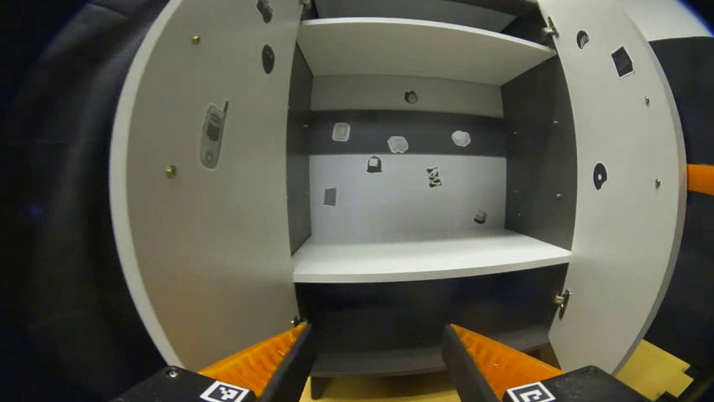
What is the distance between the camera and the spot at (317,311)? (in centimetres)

51.5 centimetres

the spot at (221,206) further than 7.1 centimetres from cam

yep

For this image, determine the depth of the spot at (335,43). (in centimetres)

41.8 centimetres

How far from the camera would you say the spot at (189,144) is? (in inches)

5.3 inches

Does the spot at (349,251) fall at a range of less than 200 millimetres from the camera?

nope

